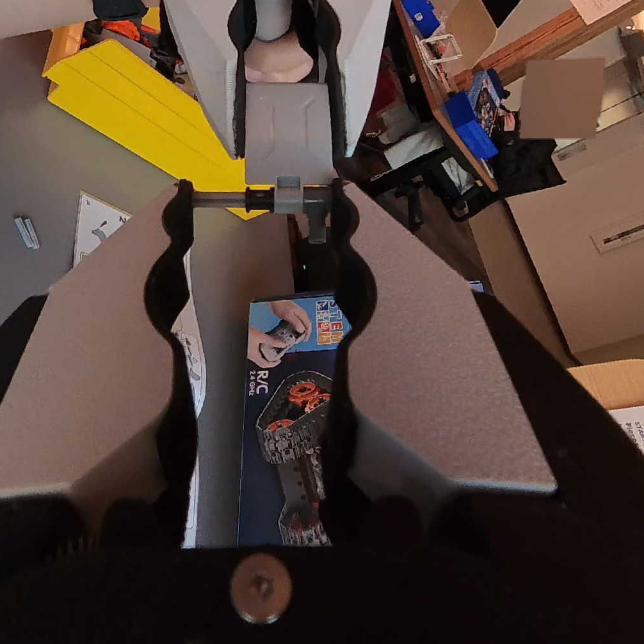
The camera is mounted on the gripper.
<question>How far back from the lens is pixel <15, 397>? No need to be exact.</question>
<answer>Close to 73 mm.</answer>
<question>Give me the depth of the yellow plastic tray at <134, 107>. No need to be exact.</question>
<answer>414 mm or so.</answer>
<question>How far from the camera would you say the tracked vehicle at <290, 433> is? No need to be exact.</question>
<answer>That's 446 mm.</answer>
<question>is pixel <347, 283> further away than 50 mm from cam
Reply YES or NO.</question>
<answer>YES</answer>
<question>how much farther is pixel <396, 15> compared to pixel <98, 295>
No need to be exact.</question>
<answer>Roughly 2500 mm farther from the camera.</answer>
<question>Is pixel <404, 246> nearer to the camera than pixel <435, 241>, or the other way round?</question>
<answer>Pixel <404, 246>, by the look of it.</answer>
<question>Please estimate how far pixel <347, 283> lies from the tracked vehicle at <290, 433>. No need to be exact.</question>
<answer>It comes to 354 mm.</answer>
